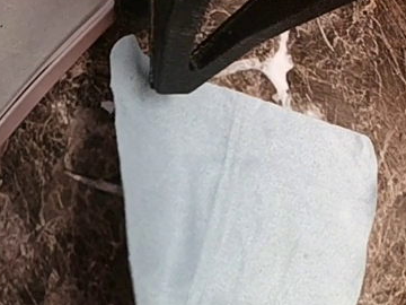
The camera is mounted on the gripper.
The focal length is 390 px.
<question>From the viewpoint of this shot, is the spot at 122,87 under 6.3 centimetres away?</question>
<answer>no</answer>
<question>From the viewpoint of this shot, is the light blue cloth at 242,248 under 11 centimetres away?</question>
<answer>no</answer>
<question>From the viewpoint of this shot, is the spot at 63,130 under 10 centimetres away?</question>
<answer>no</answer>
<question>From the viewpoint of this shot, is the spot at 35,288 under 7 centimetres away?</question>
<answer>no</answer>
<question>From the viewpoint of this shot, is the spot at 378,72 under 50 centimetres away?</question>
<answer>yes</answer>
<question>From the viewpoint of this shot, is the spot at 186,247 under 9 centimetres away?</question>
<answer>no</answer>
<question>Tell me how far into the scene the spot at 405,83 sits, measured from the camera. A rough figure will do.</question>
<answer>Approximately 19 centimetres.</answer>
